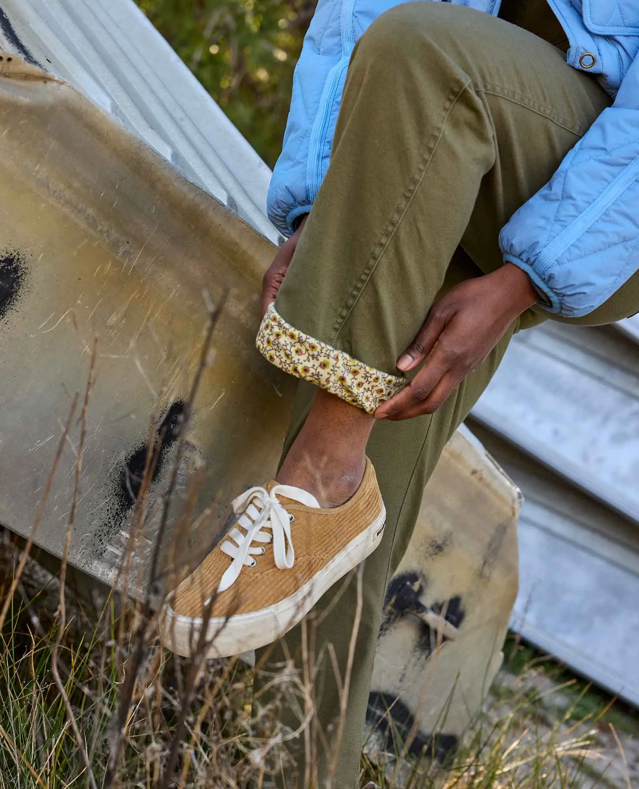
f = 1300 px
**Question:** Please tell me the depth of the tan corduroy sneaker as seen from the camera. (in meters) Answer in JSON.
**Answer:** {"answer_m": 1.27}

